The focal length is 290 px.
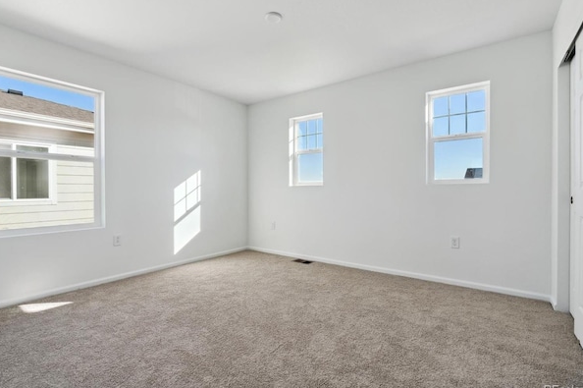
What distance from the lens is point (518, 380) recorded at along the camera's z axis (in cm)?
161

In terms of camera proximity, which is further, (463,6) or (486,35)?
(486,35)

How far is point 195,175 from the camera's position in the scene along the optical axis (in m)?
4.42

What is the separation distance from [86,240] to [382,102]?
3.87 meters

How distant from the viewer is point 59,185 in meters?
3.13

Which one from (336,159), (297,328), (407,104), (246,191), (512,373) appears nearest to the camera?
(512,373)

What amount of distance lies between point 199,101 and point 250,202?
1892 millimetres

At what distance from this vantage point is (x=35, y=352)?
1.95 meters

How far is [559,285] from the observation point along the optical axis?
2503 millimetres

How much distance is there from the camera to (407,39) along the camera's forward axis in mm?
2942

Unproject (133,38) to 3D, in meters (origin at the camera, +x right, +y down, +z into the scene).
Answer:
(-1.59, -1.57, 2.92)

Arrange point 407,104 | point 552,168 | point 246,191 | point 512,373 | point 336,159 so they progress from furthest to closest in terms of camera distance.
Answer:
point 246,191, point 336,159, point 407,104, point 552,168, point 512,373

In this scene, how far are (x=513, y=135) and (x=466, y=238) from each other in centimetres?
115

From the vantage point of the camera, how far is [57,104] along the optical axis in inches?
123

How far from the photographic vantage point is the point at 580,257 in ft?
6.85

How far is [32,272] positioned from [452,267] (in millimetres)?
4342

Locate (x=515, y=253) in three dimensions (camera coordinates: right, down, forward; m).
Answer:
(2.24, 0.60, 2.91)

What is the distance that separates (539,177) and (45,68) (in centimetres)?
500

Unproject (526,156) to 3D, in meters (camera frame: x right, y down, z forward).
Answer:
(2.32, -0.37, 2.85)

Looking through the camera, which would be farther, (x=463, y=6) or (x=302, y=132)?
(x=302, y=132)

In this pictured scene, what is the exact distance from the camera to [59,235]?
10.0 feet

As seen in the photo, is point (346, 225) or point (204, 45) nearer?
point (204, 45)

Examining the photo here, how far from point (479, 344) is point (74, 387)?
2.47 m
